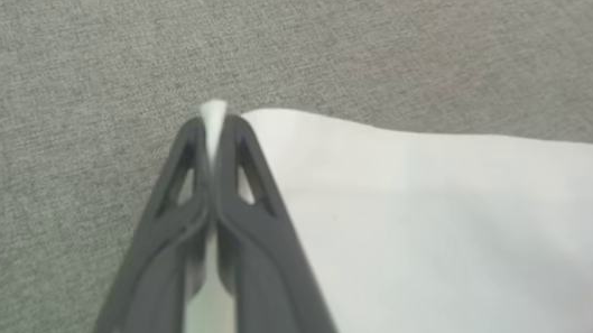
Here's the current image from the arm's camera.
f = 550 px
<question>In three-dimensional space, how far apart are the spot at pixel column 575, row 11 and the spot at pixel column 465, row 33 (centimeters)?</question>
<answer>It comes to 6.4 centimeters.</answer>
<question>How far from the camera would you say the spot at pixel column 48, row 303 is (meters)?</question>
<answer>That's 0.138 meters.</answer>
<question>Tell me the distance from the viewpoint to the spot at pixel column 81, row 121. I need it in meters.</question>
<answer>I'd say 0.163 meters.</answer>
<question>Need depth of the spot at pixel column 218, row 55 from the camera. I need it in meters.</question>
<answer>It's roughly 0.193 meters from the lens.</answer>
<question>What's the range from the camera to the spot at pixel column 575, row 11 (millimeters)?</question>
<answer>Looks like 266 millimeters.</answer>
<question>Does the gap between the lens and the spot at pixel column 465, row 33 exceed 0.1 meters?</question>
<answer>Yes.</answer>
